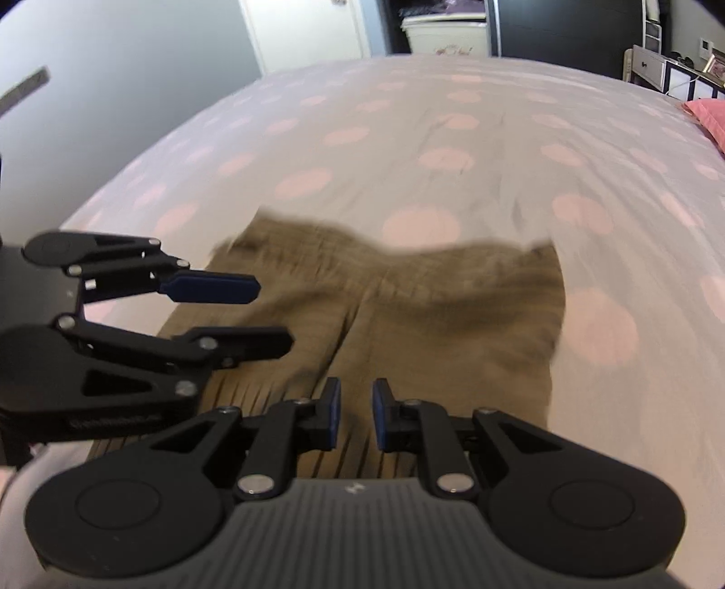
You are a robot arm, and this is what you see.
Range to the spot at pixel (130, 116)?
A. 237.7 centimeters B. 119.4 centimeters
B

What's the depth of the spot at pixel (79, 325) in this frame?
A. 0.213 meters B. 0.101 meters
B

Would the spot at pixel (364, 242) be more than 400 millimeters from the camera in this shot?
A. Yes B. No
B

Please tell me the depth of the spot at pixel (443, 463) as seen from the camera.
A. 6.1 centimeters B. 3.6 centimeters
A

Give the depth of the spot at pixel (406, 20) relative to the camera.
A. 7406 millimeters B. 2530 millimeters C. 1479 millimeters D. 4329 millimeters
C

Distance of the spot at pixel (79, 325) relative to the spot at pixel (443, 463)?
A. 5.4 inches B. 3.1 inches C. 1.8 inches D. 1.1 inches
A

